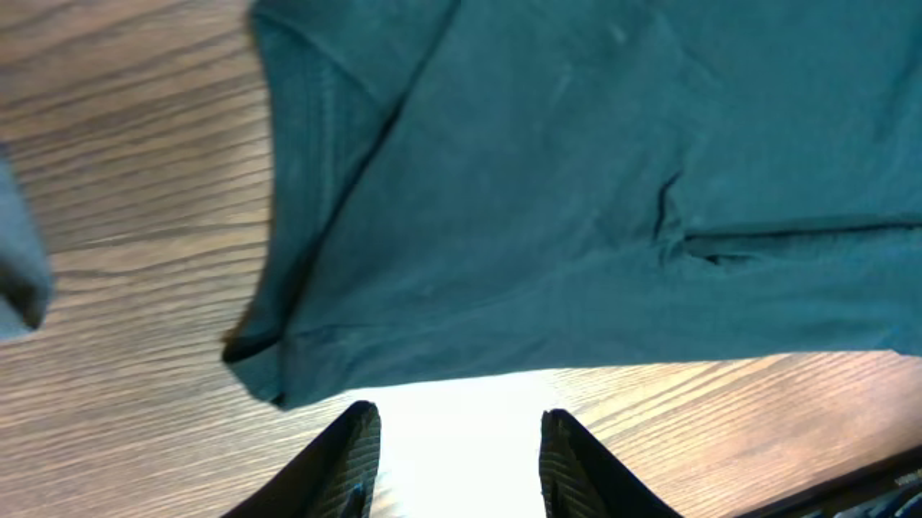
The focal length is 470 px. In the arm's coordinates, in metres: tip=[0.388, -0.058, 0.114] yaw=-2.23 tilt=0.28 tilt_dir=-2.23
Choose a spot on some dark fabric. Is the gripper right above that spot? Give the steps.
Dark fabric: pixel (600, 180)
Going straight down, the gripper lands at: (381, 217)
Error right in the picture ≈ 0.104 m
Error up in the picture ≈ 0.009 m
Picture right, in the arm's axes = (cos(yaw), sin(yaw)) = (cos(-2.23), sin(-2.23)) = (-0.612, -0.790)
Picture up, in the arm's axes = (-sin(yaw), cos(yaw)) = (0.790, -0.612)
Move = error right · picture right + error up · picture up = 0.104 · (-0.612, -0.790) + 0.009 · (0.790, -0.612) = (-0.057, -0.088) m
Target = tip + move = (0.388, -0.058) + (-0.057, -0.088) = (0.331, -0.146) m
Distance to move = √((-0.057)² + (-0.088)²) = 0.105 m
Lined up (within 0.02 m)? 0.105 ≥ 0.02, so no
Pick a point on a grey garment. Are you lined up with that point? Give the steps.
Grey garment: pixel (23, 264)
Going straight down, the gripper lands at: (381, 217)
Error right in the picture ≈ -0.128 m
Error up in the picture ≈ -0.003 m
Picture right, in the arm's axes = (cos(yaw), sin(yaw)) = (cos(-2.23), sin(-2.23)) = (-0.612, -0.790)
Picture up, in the arm's axes = (-sin(yaw), cos(yaw)) = (0.790, -0.612)
Move = error right · picture right + error up · picture up = -0.128 · (-0.612, -0.790) + (-0.003) · (0.790, -0.612) = (0.076, 0.103) m
Target = tip + move = (0.388, -0.058) + (0.076, 0.103) = (0.464, 0.045) m
Distance to move = √(0.076² + 0.103²) = 0.128 m
Lined up (within 0.02 m)? 0.128 ≥ 0.02, so no
